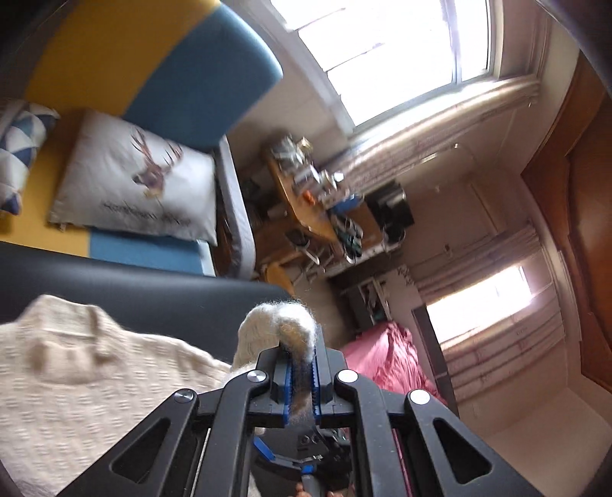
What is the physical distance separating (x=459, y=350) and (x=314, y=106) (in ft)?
9.834

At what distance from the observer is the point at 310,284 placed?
7.272 feet

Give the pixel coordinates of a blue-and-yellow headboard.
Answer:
(160, 65)

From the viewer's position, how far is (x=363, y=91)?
41.38 inches

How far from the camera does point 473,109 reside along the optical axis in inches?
37.33

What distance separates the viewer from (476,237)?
229.7 cm

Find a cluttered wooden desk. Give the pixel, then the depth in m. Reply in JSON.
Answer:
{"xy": [306, 191], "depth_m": 1.193}

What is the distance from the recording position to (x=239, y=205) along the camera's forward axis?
69.1 cm

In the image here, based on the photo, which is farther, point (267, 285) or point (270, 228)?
point (270, 228)

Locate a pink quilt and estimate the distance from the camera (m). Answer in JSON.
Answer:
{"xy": [386, 359], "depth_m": 1.563}

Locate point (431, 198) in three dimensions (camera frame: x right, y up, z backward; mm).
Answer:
(1656, 877, -2571)

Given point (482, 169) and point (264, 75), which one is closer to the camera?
point (264, 75)

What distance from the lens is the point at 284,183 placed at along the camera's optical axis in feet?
3.492

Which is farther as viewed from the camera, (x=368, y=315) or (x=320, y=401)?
(x=368, y=315)

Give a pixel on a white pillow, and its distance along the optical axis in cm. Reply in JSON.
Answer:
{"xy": [141, 179], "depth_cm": 45.5}

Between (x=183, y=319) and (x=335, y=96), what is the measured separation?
4.186 feet

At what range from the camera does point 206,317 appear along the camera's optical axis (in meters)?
0.413

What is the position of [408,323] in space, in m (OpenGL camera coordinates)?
(1.308, -0.682, -2.600)

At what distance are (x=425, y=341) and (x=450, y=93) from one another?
103.11 inches

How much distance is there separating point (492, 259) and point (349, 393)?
313.6 centimetres

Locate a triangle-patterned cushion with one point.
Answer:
(19, 148)

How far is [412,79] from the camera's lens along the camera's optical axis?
39.09 inches
